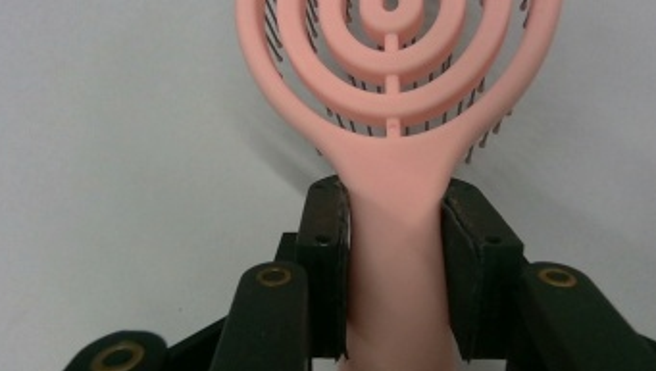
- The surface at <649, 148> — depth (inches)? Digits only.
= 4.6
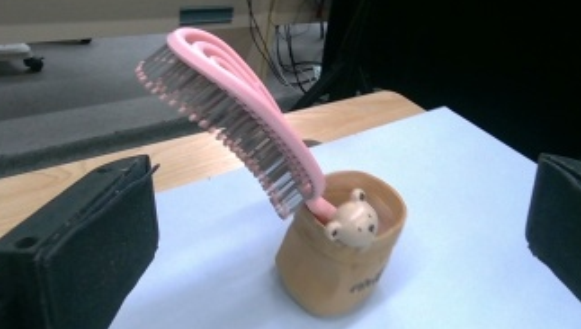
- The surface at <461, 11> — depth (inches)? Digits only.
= 52.3
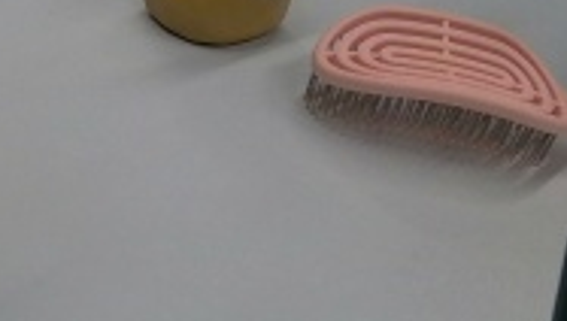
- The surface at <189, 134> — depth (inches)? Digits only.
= 11.2
